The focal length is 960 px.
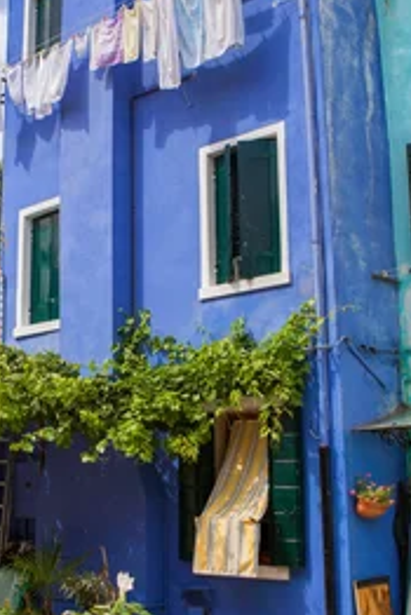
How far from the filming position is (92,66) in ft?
38.5

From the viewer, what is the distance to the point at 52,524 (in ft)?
38.3

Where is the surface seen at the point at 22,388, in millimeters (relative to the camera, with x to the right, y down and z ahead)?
(-1987, 878, 10310)

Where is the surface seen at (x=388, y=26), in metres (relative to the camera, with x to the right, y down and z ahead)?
(2.09, -3.22, 11.20)

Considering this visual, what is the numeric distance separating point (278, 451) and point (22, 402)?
2789mm

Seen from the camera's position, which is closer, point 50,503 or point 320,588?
point 320,588

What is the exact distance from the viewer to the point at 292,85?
34.1 ft

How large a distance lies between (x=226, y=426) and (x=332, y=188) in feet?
9.11

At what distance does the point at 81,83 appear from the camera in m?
12.4

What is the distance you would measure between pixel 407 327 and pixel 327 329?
1234 millimetres

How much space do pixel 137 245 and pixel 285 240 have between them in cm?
223

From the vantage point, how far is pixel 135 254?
38.2ft

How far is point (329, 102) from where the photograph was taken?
402 inches

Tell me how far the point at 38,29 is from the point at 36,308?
4.17 metres

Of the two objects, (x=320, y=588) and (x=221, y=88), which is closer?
(x=320, y=588)

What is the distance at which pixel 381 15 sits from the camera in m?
11.3

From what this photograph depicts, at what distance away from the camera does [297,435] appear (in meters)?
9.66

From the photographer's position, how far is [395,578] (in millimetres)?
9881

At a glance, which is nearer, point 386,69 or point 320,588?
point 320,588

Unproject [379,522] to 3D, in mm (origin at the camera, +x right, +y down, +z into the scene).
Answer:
(1713, 2131, 9742)

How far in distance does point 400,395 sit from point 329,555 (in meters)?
2.00
